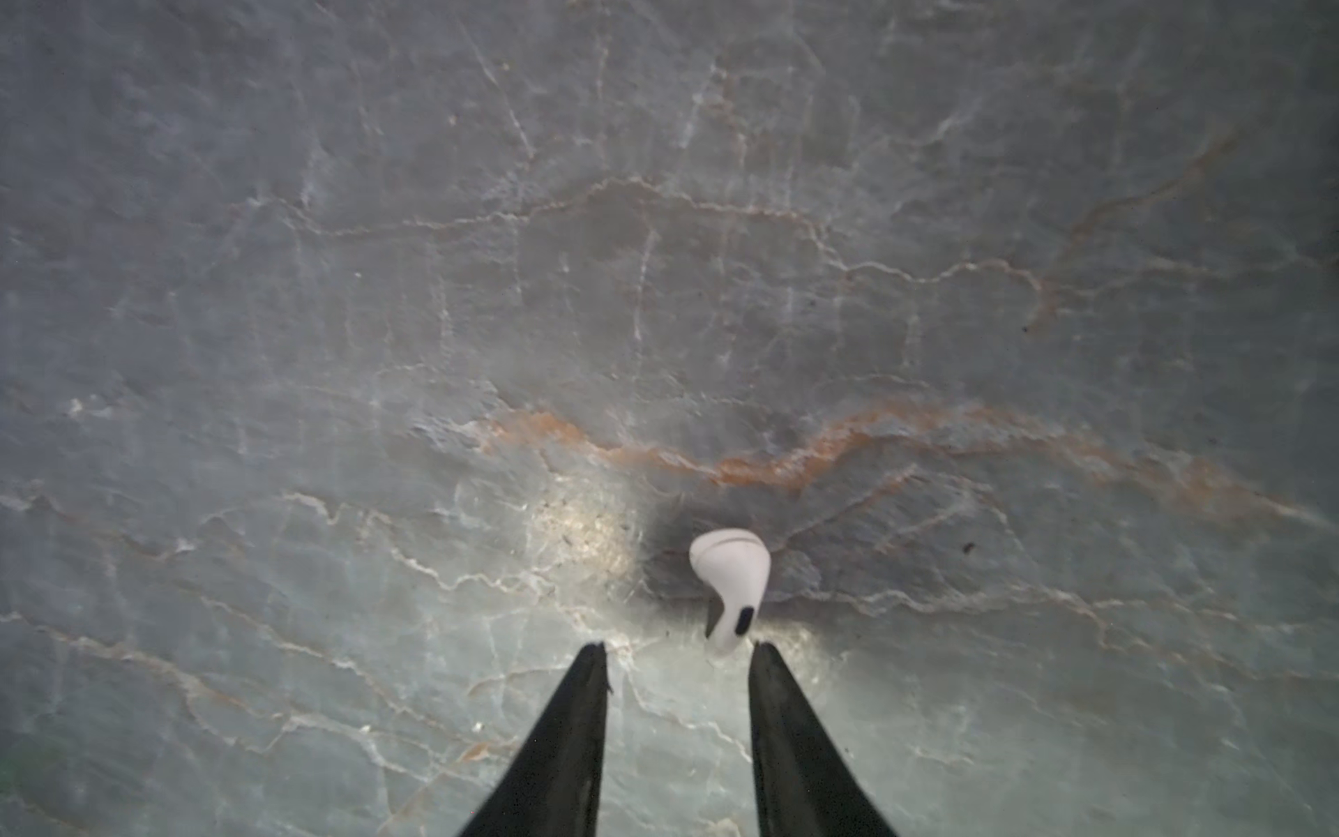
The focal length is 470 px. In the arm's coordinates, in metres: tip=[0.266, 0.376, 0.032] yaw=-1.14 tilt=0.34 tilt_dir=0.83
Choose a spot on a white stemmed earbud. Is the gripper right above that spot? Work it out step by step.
White stemmed earbud: at (729, 579)
Going straight down, the gripper lands at: (682, 613)
Gap right in the image ≈ 0.011 m
Gap up in the image ≈ 0.010 m
Image right, in the arm's axes = (cos(yaw), sin(yaw)) = (cos(-1.14), sin(-1.14)) = (0.418, -0.909)
Image up, in the arm's axes = (-sin(yaw), cos(yaw)) = (0.909, 0.418)
Move = gap right × image right + gap up × image up = 0.011 × (0.418, -0.909) + 0.010 × (0.909, 0.418) = (0.014, -0.006) m
Target = tip + move = (0.266, 0.376) + (0.014, -0.006) = (0.280, 0.370) m
Distance to move = √(0.014² + (-0.006)²) = 0.015 m
Lined up (within 0.02 m)? 0.015 < 0.02, so yes
